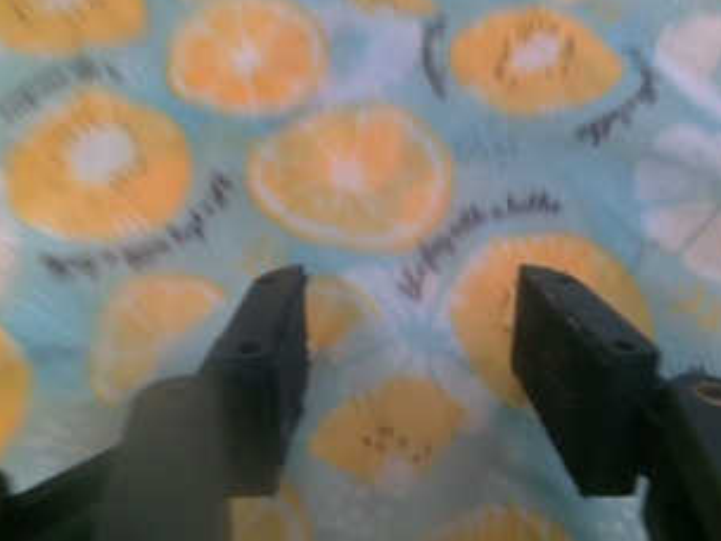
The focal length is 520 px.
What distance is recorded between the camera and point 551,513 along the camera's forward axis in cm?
9.6

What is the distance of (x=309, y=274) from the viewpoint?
0.122 meters

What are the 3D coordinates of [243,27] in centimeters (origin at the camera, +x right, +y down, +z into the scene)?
(-3.7, -7.8, 16.5)

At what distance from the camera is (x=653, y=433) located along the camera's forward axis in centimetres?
6.5

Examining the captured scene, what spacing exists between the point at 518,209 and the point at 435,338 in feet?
0.132

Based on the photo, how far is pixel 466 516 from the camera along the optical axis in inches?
3.78

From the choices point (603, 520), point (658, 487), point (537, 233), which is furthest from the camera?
point (537, 233)

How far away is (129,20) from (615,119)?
0.150 m

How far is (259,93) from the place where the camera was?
0.151 meters

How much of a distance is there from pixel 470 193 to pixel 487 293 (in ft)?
0.092

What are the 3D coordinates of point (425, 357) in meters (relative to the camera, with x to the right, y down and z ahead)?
(0.014, 0.019, 0.111)

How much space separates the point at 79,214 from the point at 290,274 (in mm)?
71

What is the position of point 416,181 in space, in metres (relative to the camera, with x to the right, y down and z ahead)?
(0.014, -0.023, 0.133)

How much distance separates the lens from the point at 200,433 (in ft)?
0.199

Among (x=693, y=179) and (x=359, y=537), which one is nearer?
(x=359, y=537)

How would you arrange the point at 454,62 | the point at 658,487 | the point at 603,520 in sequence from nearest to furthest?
1. the point at 658,487
2. the point at 603,520
3. the point at 454,62

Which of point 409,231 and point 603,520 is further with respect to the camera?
point 409,231

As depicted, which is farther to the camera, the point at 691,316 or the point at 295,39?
the point at 295,39

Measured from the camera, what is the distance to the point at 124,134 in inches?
5.74

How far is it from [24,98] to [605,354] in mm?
165

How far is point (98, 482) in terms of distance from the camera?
2.40 inches

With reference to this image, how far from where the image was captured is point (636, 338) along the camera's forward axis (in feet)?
0.226
